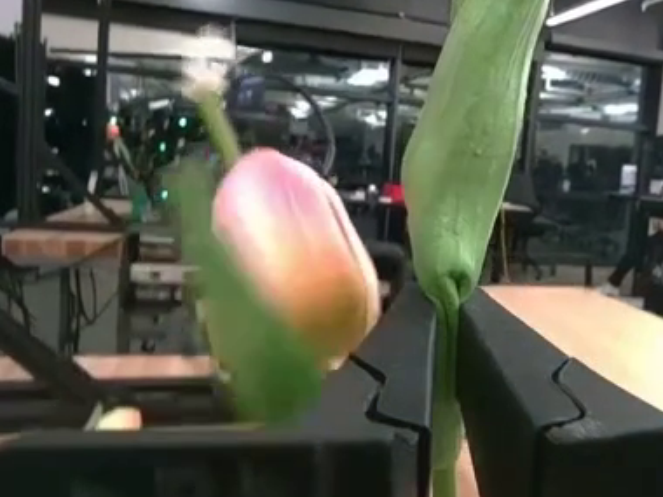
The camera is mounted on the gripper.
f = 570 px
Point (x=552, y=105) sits 4.81 m from the camera.
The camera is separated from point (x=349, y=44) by 4.71 m.
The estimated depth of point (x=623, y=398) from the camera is 0.06 m.
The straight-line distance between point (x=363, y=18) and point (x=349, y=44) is 0.25 m.
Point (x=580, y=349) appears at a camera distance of 0.37 m.
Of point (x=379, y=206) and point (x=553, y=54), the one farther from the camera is point (x=553, y=54).
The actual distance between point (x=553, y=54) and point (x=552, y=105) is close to 0.45 m.
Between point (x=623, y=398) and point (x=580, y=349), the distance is 0.34 m.
